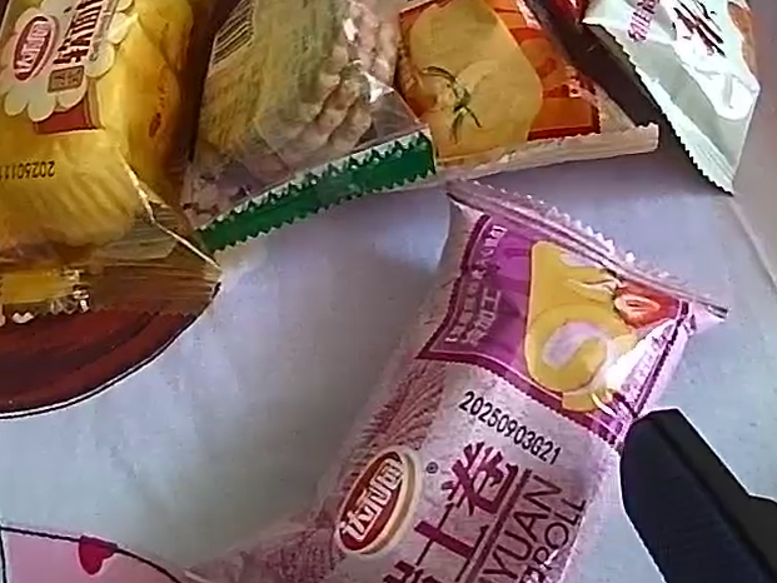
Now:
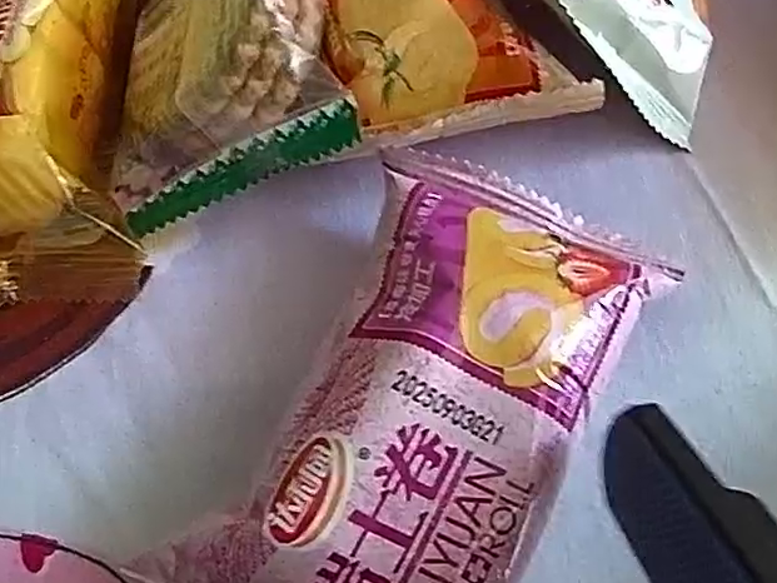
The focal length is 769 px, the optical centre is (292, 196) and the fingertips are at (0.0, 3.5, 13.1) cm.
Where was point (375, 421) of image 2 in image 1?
[443, 438]
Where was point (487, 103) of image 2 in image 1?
[549, 141]
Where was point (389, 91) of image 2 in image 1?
[458, 126]
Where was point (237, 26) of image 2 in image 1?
[319, 57]
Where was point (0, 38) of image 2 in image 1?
[85, 53]
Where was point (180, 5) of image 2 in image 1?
[258, 32]
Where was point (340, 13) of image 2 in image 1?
[413, 48]
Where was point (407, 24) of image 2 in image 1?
[478, 63]
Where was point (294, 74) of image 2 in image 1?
[372, 105]
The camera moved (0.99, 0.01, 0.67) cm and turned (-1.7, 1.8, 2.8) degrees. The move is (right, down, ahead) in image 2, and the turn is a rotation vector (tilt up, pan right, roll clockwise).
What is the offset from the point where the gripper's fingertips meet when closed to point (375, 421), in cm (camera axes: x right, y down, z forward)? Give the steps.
Same point in image 1: (443, 438)
Lens distortion: too large to triangulate
Depth ≈ 11.2 cm
Right of the camera = (x - centre x) × depth / focal length = (375 - 292) × 11.2 / 769 = 1.2 cm
Down from the camera = (y - centre y) × depth / focal length = (421 - 196) × 11.2 / 769 = 3.3 cm
Offset = (right, down, depth) - fingertips = (1.2, 3.3, 11.2) - (0.0, 3.5, 13.1) = (1.2, -0.2, -1.9) cm
If I closed now, would that point be between the fingertips? yes
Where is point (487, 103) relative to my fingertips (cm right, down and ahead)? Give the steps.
Same point in image 1: (549, 141)
Lens distortion: too large to triangulate
Depth ≈ 15.5 cm
Right of the camera = (x - centre x) × depth / focal length = (487 - 292) × 15.5 / 769 = 3.9 cm
Down from the camera = (y - centre y) × depth / focal length = (103 - 196) × 15.5 / 769 = -1.9 cm
Offset = (right, down, depth) - fingertips = (3.9, -1.9, 15.5) - (0.0, 3.5, 13.1) = (3.9, -5.4, 2.4) cm
If I closed now, would that point be between the fingertips? no
